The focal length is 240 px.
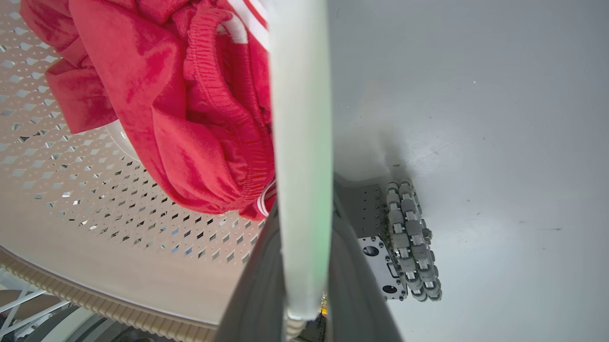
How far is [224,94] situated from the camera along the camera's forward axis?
0.164m

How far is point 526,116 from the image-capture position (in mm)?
171

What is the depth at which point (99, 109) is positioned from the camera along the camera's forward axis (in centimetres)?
21.7

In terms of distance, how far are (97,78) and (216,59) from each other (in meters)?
0.138

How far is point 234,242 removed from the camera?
0.203 m

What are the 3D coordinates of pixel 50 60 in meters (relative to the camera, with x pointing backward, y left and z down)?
(-0.204, 0.233, -0.100)

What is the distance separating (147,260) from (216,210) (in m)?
0.065

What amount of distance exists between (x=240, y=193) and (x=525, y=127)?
0.735ft

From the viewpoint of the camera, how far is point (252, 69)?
0.177 meters

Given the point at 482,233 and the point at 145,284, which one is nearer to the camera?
the point at 145,284

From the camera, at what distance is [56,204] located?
212 mm

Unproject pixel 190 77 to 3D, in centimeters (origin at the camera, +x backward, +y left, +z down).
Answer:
(-16.6, 8.0, -6.5)

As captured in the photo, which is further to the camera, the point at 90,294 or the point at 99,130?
the point at 99,130

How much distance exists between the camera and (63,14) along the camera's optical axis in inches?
7.27

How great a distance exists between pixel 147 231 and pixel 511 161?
0.315 metres

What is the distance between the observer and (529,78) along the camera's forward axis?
168 mm

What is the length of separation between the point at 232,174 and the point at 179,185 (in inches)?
1.92

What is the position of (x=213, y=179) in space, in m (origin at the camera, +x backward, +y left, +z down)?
(-0.166, 0.063, 0.008)

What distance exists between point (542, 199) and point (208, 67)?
28.6cm

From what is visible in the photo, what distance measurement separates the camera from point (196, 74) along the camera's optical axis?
16.1cm

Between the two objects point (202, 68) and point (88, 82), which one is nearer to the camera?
point (202, 68)
